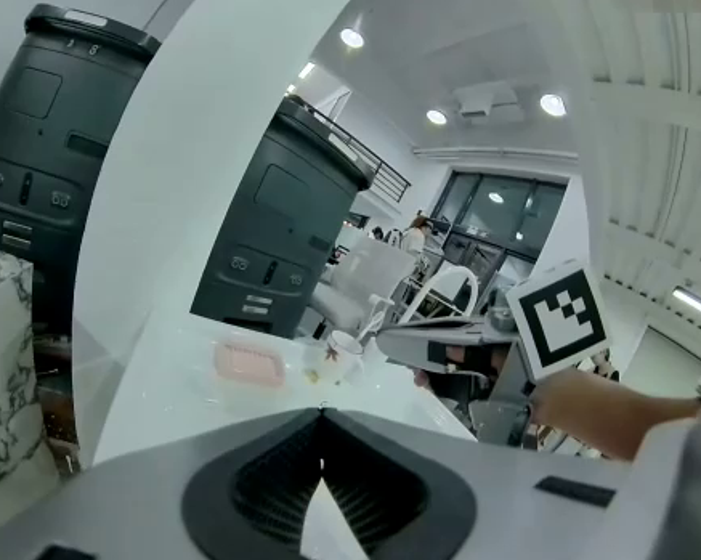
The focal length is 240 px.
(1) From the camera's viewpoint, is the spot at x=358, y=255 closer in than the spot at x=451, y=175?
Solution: yes
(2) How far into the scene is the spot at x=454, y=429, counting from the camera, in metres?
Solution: around 0.54 m
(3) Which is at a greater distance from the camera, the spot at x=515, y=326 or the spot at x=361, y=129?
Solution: the spot at x=361, y=129
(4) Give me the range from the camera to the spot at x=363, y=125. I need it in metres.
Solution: around 5.92 m
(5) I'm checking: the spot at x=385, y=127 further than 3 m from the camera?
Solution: yes
